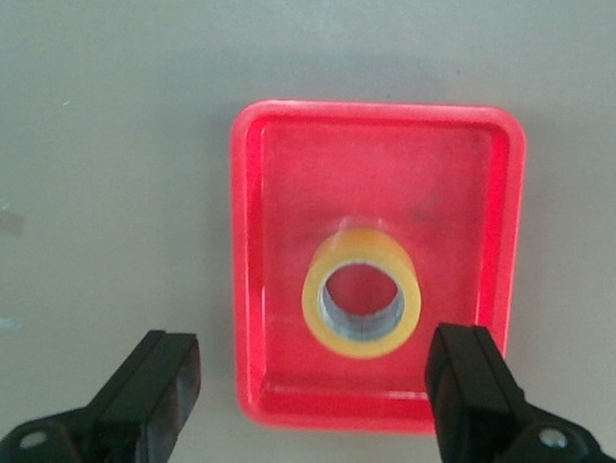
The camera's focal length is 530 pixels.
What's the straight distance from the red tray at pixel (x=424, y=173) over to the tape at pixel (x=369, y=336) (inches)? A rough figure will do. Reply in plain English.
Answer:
The segment joining the red tray at pixel (x=424, y=173) and the tape at pixel (x=369, y=336) has a length of 6 in.
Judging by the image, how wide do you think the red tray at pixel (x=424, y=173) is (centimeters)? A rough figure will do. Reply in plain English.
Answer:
The span of the red tray at pixel (x=424, y=173) from edge to edge is 26 cm.
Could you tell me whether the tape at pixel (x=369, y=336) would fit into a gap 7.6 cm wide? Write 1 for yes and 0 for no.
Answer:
0
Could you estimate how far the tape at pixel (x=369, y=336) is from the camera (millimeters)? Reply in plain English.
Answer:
The tape at pixel (x=369, y=336) is at a depth of 498 mm.
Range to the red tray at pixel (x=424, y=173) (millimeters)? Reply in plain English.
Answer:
The camera is separated from the red tray at pixel (x=424, y=173) by 504 mm.
